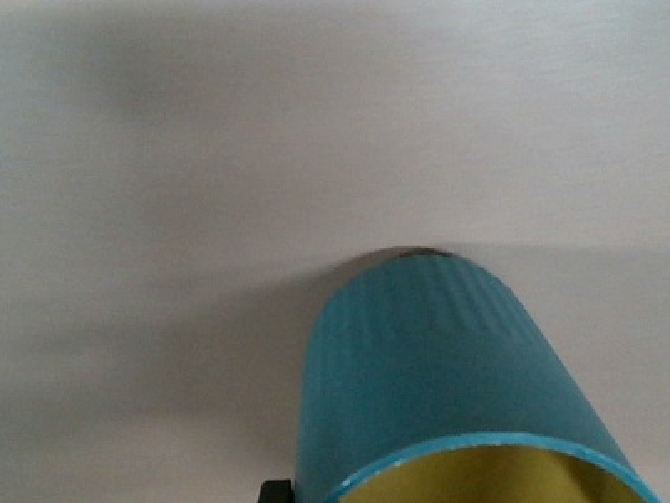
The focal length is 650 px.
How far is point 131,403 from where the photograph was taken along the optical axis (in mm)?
229

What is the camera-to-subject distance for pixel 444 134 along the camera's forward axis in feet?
0.635

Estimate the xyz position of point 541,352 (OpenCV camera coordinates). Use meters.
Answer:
(0.050, 0.025, 0.156)

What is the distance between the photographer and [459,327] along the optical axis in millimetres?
154

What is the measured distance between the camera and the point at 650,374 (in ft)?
0.724

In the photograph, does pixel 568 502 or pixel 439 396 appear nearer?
pixel 439 396

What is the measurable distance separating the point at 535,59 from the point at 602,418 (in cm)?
12.8

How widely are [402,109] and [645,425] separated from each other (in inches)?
5.64

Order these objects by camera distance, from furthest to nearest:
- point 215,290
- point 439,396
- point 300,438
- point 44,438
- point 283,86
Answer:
point 44,438 → point 215,290 → point 283,86 → point 300,438 → point 439,396

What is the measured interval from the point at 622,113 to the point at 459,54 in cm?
5.1

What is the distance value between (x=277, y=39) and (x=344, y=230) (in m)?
0.060

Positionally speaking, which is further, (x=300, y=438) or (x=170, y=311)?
(x=170, y=311)

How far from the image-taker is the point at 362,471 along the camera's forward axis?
11.8 centimetres

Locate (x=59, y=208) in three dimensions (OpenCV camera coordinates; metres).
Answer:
(-0.086, -0.013, 0.204)

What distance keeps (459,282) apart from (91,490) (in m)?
0.163

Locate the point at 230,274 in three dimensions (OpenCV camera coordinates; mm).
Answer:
(-34, 7, 211)

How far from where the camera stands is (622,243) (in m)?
0.204

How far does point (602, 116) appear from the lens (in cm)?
19.0

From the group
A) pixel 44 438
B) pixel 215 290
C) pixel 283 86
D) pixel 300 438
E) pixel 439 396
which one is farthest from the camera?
pixel 44 438

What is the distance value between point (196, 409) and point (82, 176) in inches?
3.50

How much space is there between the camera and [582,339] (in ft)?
0.709

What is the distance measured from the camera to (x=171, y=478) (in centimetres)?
24.0
